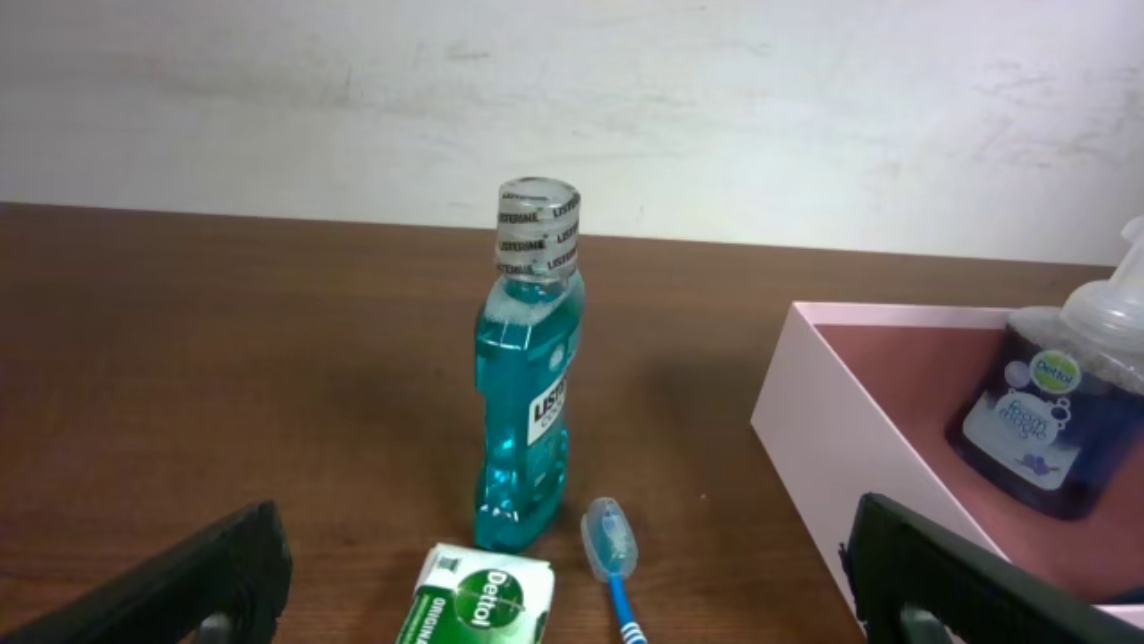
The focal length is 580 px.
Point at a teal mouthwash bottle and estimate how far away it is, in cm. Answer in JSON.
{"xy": [533, 305], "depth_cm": 22.4}
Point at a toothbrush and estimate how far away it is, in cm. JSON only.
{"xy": [605, 530], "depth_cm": 27.7}
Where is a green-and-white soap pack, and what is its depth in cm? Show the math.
Position in the image: (483, 596)
Endpoints: (415, 593), (551, 593)
Size in pixels = 551 - 415 = 136 px
Physical size ≈ 5.4 cm
Distance from the camera = focal length · physical size / size in pixels = 580 · 5.4 / 136 = 23.0 cm
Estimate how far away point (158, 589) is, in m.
0.066
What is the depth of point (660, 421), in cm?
37.9
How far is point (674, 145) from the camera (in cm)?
58.9
